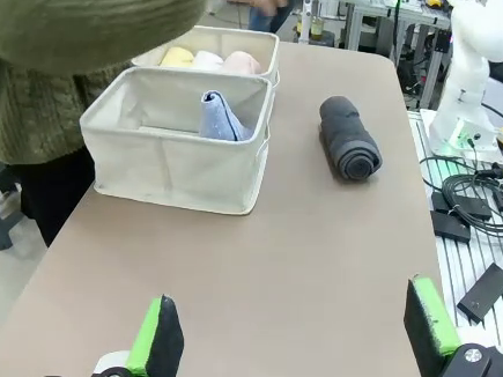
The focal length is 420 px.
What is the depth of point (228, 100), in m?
0.78
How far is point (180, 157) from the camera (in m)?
0.61
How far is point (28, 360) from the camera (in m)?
0.45
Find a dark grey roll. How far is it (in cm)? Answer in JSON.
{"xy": [354, 155], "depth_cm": 70.1}
